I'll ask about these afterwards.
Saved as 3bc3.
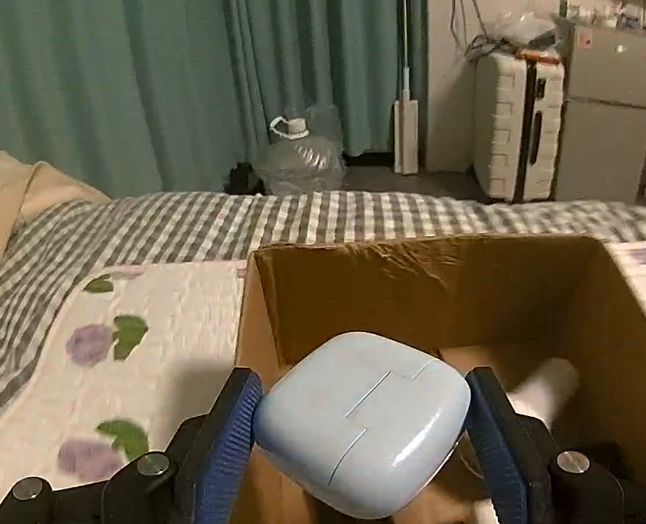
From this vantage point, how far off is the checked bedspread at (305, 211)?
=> 17.8 inches
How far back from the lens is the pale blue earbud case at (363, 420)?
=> 3.8 inches
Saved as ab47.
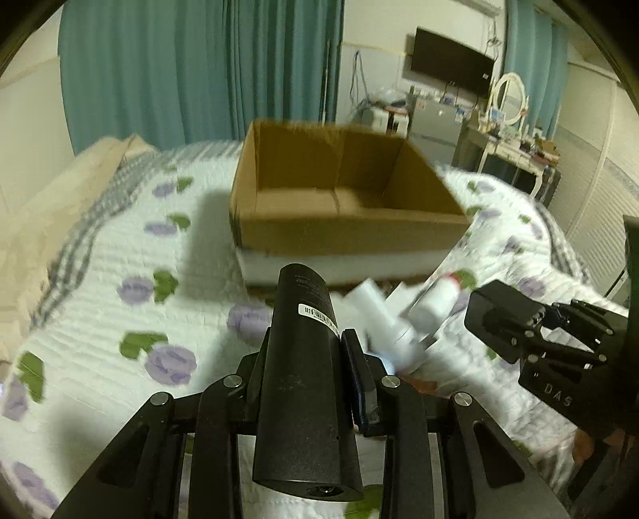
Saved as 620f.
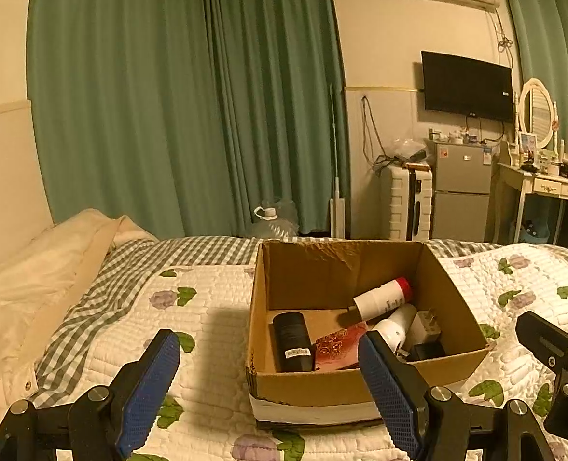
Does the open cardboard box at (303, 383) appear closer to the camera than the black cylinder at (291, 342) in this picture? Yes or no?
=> yes
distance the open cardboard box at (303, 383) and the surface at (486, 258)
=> 17.9 inches
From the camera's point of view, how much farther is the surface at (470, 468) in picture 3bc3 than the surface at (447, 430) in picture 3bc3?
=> 5.8 inches
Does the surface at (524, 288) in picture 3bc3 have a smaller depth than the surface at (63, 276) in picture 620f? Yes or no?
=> yes
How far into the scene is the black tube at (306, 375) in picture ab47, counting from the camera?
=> 3.1 inches
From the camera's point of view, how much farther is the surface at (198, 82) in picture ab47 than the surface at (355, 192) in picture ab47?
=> 30.6 inches
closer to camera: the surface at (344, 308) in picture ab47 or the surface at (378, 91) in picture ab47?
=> the surface at (344, 308) in picture ab47
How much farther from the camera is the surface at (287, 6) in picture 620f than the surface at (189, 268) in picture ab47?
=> 60.4 inches
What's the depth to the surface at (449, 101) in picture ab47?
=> 49.2 inches
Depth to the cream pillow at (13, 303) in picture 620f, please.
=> 13.3 inches
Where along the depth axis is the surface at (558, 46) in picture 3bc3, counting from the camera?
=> 52.5 inches
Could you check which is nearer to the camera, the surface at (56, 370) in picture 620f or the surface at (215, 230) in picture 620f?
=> the surface at (56, 370) in picture 620f
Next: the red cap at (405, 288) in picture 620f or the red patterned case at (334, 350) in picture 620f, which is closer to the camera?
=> the red patterned case
